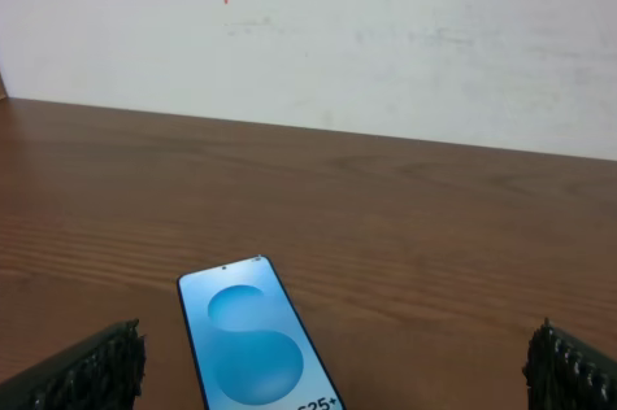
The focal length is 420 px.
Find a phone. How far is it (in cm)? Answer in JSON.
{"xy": [268, 391], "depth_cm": 25.2}
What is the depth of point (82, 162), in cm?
49.0
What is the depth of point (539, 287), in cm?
36.1
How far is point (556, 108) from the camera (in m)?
0.578
